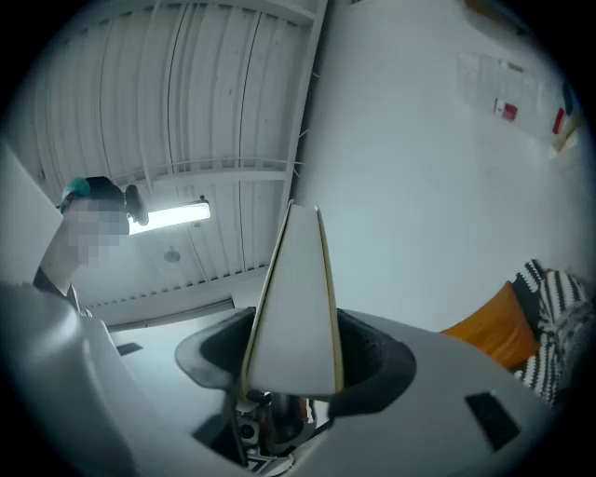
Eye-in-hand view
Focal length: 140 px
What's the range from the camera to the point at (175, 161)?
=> 1.01 meters
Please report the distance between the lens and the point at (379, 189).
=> 0.87 meters
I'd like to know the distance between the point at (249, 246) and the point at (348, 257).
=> 1.61 meters
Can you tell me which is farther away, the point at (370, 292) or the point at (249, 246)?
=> The point at (249, 246)
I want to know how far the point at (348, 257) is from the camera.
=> 1.27 meters
